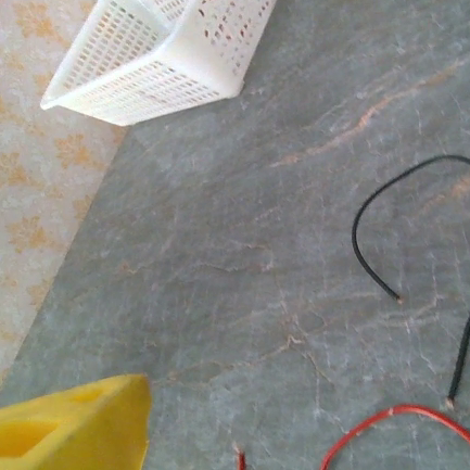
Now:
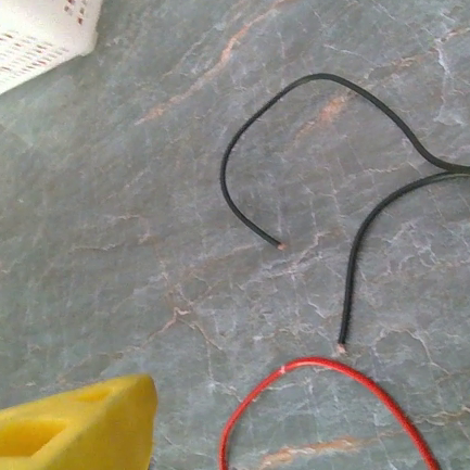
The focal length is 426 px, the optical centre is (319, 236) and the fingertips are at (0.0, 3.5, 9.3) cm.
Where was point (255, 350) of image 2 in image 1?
[364, 388]
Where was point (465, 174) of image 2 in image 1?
out of view
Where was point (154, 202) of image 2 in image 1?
[280, 238]
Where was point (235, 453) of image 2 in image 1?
out of view
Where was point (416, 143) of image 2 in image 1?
out of view
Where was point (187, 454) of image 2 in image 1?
[285, 469]
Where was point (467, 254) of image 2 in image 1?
out of view
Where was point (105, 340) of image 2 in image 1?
[219, 350]
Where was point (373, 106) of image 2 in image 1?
out of view
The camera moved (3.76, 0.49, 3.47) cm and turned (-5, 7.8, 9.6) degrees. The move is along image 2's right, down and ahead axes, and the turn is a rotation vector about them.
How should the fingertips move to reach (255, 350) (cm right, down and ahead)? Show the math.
Match in image 1: (364, 388)
Lens distortion: small
Corrected for the turn = (364, 388) rotated by (5, -7.8, -9.6) degrees = (326, 342)
Parallax in x = 326 - 255 = 71 px
Pixels from centre = 326 - 319 = 7 px
Depth = (focal length * move right - pixels from centre * move ahead) / parallax = (426 * 3.76 - 7 * 3.47) / 71 = (1601.76 - 24.29) / 71 = 1577.47 / 71 = 22.2 cm
Right of the camera = (x - centre x) * depth / focal length = (255 - 319) * 22.2 / 426 = -3.3 cm
Down from the camera = (y - centre y) * depth / focal length = (350 - 236) * 22.2 / 426 = 5.9 cm
Offset = (right, down, depth) - fingertips = (-3.3, 5.9, 22.2) - (0.0, 3.5, 9.3) = (-3.3, 2.4, 12.9) cm
Between the fingers? no
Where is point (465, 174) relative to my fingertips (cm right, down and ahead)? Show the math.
Match in image 1: out of view, so can't triangulate
Depth by eye ~ 17.2 cm
Right of the camera = (x - centre x) * depth / focal length = (465 - 319) * 17.2 / 426 = 5.9 cm
Down from the camera = (y - centre y) * depth / focal length = (174 - 236) * 17.2 / 426 = -2.5 cm
Offset = (right, down, depth) - fingertips = (5.9, -2.5, 17.2) - (0.0, 3.5, 9.3) = (5.9, -6.0, 7.9) cm
Between the fingers? no
